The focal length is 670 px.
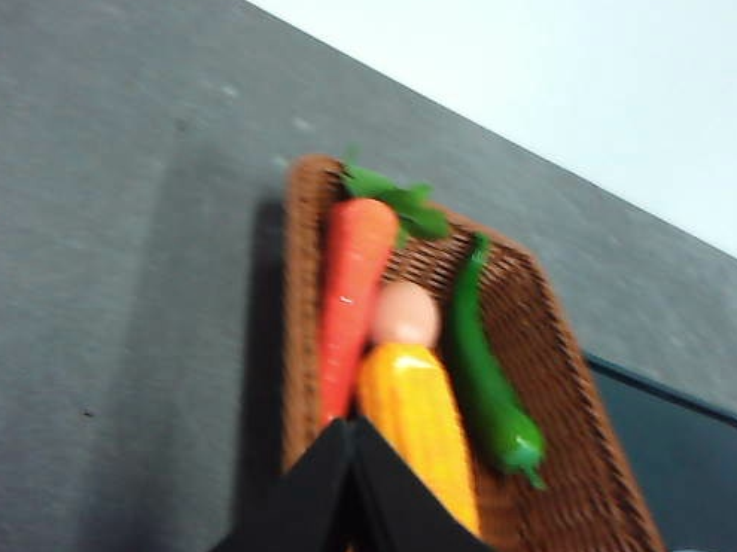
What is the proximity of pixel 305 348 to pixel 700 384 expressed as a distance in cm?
49.0

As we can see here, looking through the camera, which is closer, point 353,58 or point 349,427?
point 349,427

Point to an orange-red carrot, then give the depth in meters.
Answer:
(353, 296), 0.363 meters

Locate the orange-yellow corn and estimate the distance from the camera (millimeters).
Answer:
(416,423), 310 millimeters

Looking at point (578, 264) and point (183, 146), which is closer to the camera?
point (183, 146)

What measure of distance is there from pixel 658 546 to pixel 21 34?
489 millimetres

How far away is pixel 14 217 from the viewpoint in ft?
1.12

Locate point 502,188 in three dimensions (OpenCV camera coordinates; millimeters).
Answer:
(143, -94, 725)

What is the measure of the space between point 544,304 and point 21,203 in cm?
31.9

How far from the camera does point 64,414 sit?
0.28 m

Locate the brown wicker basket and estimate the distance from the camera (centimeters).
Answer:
[565,408], 39.4 centimeters

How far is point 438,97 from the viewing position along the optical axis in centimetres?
80.8

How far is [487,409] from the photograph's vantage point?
38.0 centimetres

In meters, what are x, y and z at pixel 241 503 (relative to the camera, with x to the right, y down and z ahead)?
(-0.056, 0.101, 0.300)

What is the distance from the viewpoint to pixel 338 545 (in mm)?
105

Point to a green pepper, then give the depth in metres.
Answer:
[489,383], 0.394 metres

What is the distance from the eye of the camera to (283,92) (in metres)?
0.60

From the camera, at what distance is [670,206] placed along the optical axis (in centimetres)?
95.6

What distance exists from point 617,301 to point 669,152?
0.32 metres

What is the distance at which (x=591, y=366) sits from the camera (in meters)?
0.55

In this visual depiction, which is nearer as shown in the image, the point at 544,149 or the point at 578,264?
the point at 578,264
